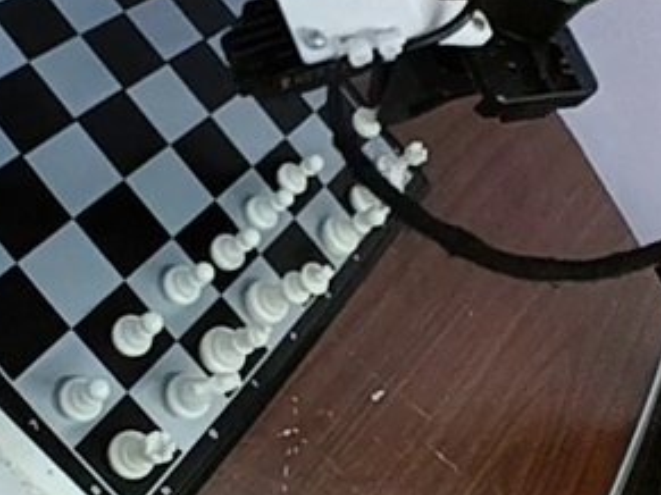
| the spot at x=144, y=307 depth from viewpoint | 0.292 m |
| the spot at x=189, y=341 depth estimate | 0.300 m |
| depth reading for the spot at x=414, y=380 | 0.399 m |
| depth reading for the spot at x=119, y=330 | 0.276 m |
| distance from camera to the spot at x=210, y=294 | 0.315 m |
